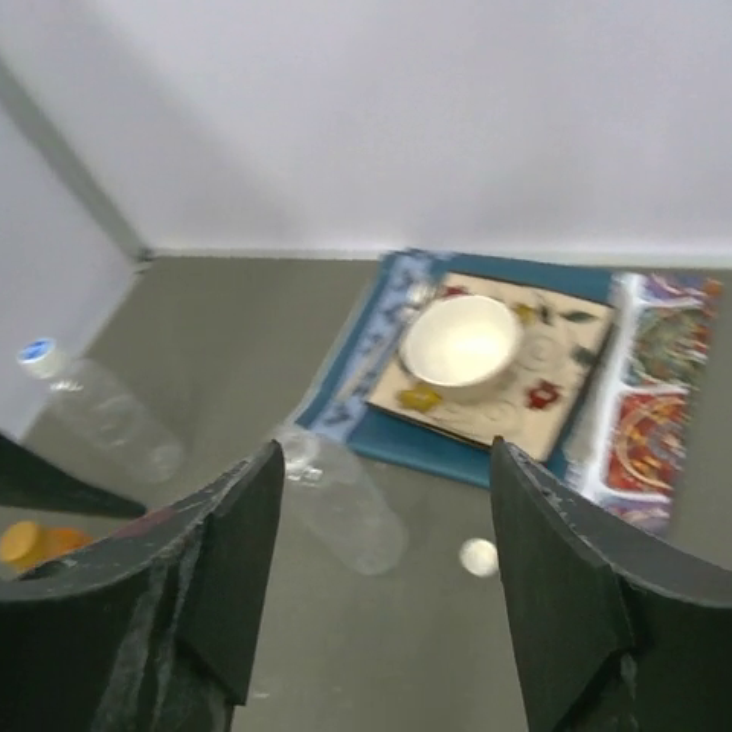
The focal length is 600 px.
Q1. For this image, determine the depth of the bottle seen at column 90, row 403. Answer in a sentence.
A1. The camera depth at the bottle seen at column 90, row 403 is 58.2 centimetres.

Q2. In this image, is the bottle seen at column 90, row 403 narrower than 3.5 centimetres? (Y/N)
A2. N

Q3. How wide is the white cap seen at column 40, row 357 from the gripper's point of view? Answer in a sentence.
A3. The white cap seen at column 40, row 357 is approximately 3.4 centimetres in width.

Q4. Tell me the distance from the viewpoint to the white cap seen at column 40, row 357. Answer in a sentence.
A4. The camera depth at the white cap seen at column 40, row 357 is 53.8 centimetres.

